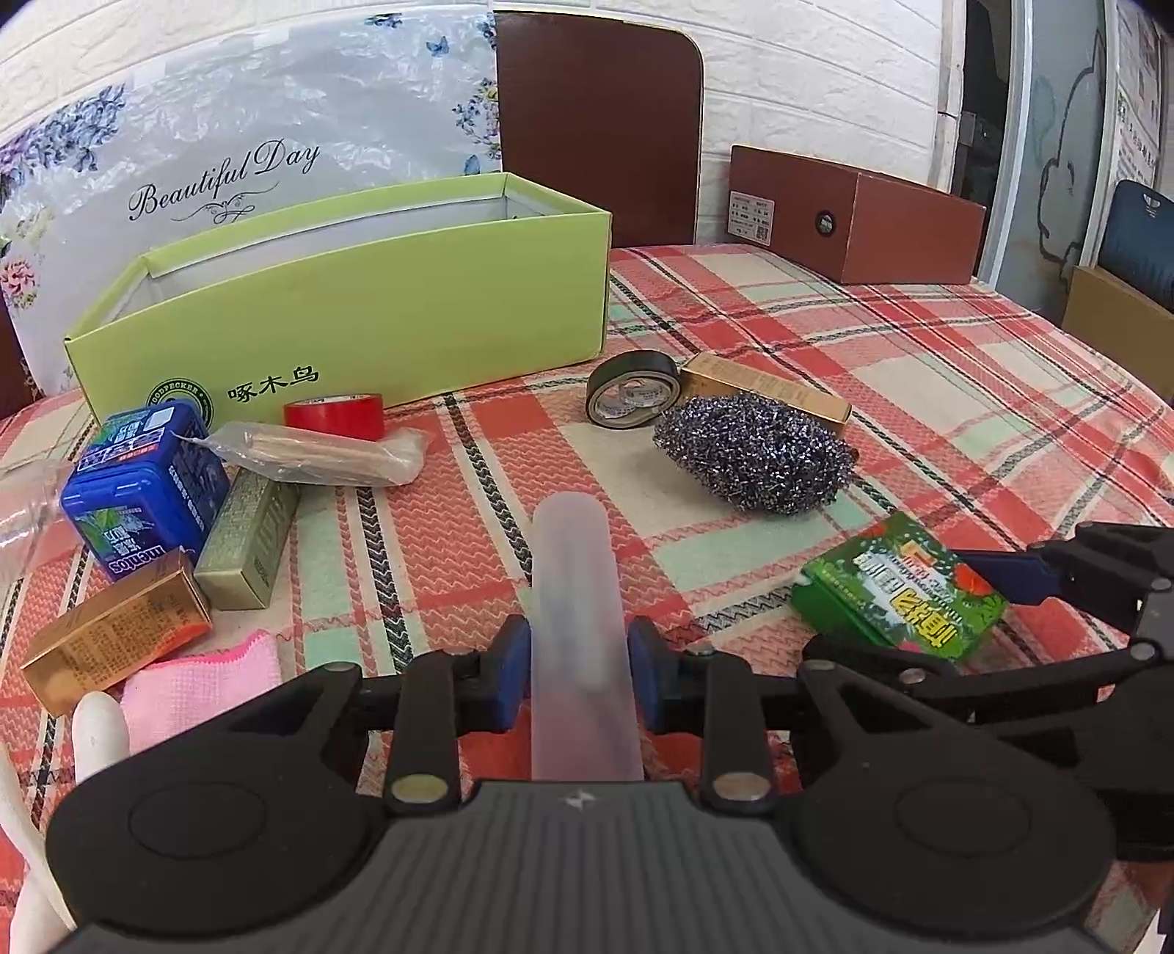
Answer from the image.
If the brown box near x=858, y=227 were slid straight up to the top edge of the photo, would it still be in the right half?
yes
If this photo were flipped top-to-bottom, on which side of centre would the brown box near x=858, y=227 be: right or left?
right
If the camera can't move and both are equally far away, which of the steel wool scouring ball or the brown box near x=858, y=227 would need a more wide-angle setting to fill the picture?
the brown box
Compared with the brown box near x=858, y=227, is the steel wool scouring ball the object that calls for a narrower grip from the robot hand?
yes
